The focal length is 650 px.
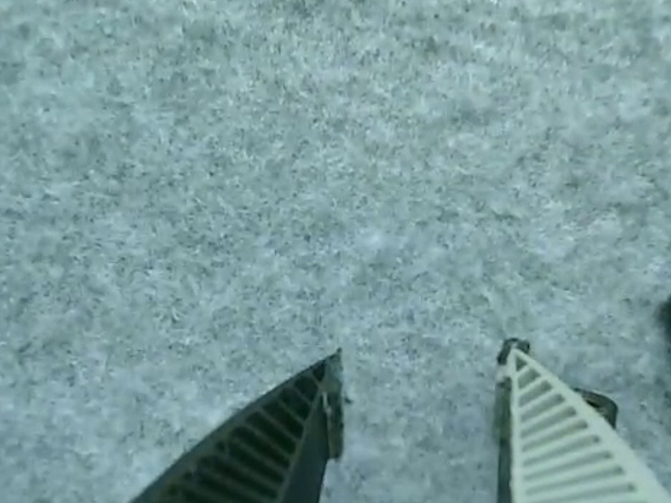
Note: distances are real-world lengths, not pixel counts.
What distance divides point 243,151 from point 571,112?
0.08 meters

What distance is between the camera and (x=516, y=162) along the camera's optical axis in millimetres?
149

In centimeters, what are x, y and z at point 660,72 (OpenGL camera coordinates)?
(7.3, 4.0, -14.5)

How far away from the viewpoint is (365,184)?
0.505ft

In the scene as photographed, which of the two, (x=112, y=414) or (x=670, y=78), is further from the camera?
(x=112, y=414)

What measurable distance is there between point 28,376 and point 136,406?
0.03 m

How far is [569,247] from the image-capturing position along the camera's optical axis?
15.0 centimetres

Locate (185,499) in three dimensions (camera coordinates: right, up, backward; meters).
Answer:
(-0.021, -0.035, -0.093)

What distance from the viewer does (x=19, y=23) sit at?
16.0 cm

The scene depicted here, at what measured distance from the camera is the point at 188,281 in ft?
0.53

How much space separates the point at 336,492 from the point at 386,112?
9.3 centimetres

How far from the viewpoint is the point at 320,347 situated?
0.16m

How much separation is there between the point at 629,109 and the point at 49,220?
5.47 inches

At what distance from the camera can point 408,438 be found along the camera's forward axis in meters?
0.16

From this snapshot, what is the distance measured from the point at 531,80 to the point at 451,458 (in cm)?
9.2

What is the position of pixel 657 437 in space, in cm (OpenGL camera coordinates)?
(7.7, -4.4, -15.1)

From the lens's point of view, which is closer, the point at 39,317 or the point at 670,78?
the point at 670,78

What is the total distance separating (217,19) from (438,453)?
0.379ft

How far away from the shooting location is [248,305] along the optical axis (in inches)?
6.27

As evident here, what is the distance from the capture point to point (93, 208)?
0.531ft
